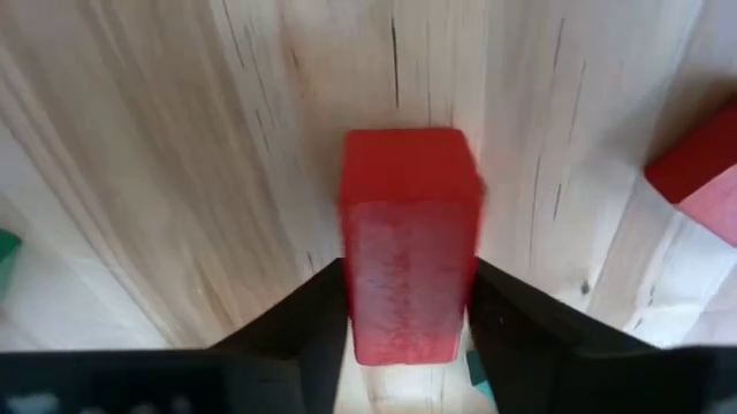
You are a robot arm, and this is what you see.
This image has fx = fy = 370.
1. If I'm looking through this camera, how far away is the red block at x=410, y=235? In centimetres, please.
Approx. 8.0 cm.
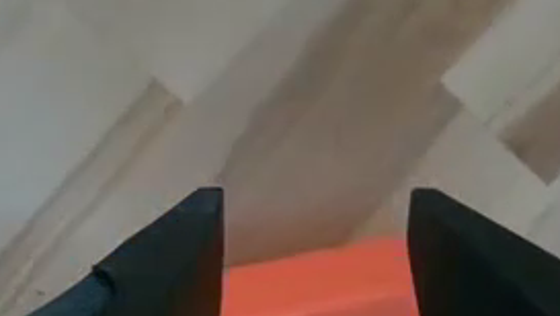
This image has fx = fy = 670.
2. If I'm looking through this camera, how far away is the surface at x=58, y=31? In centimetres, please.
Approx. 16.2 cm.
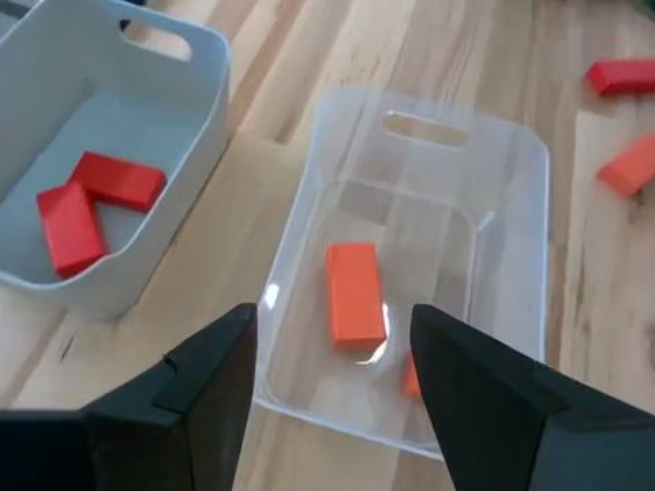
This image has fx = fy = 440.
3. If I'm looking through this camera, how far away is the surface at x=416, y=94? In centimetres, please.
Approx. 38.6 cm.
